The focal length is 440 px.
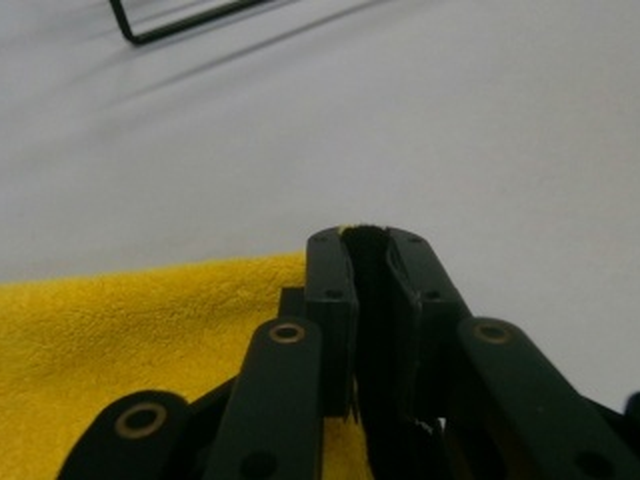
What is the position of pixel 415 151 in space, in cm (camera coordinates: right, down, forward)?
(3.8, -3.6, 17.4)

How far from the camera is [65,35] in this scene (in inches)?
7.23

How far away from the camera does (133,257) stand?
0.466 ft

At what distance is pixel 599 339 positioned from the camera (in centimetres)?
14.5

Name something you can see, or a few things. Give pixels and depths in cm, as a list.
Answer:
- yellow cloth (47, 351): 9.6 cm
- rack (175, 21): 19.4 cm

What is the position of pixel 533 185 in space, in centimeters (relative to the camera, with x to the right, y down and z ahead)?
(8.5, -2.2, 17.3)

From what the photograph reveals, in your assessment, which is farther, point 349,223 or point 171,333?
point 349,223

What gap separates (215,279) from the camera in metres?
0.10

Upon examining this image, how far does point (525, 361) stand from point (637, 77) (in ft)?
0.71

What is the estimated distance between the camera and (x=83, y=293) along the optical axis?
0.10m

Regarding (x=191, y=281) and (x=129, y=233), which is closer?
(x=191, y=281)

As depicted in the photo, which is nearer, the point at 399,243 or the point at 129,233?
the point at 399,243

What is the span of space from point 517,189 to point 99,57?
0.588 feet

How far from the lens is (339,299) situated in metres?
0.07

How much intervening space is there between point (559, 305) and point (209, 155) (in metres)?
0.14

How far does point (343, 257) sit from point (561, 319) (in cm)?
9.9

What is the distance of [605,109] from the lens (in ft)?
0.65

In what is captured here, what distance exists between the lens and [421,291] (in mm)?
76
